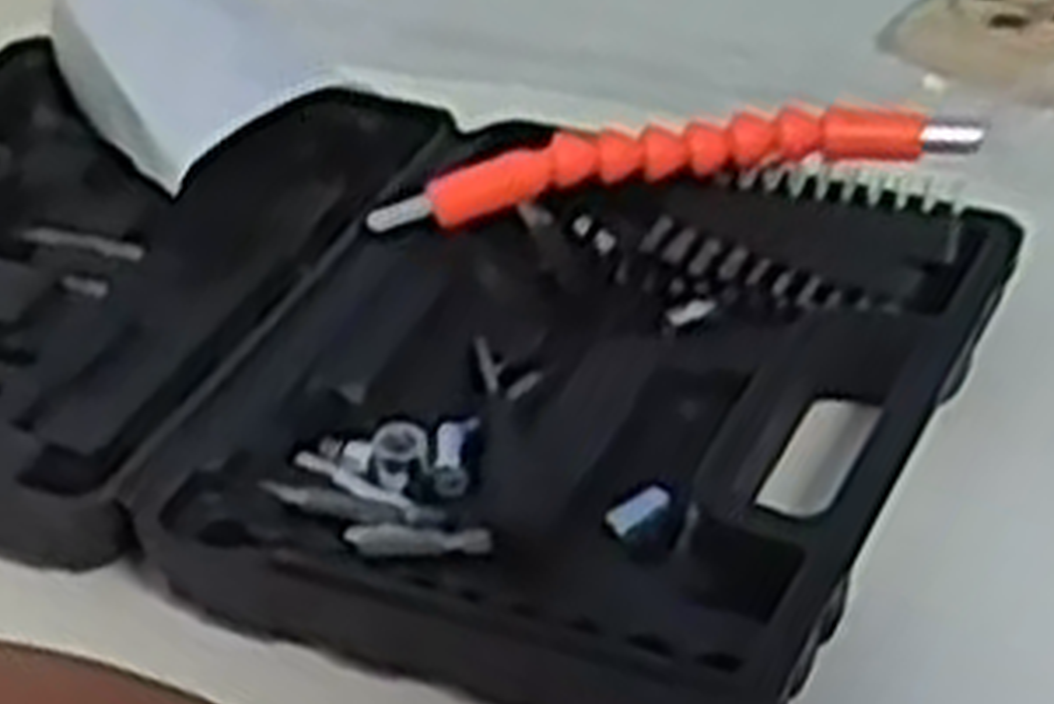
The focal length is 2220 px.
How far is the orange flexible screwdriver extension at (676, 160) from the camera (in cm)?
61.4
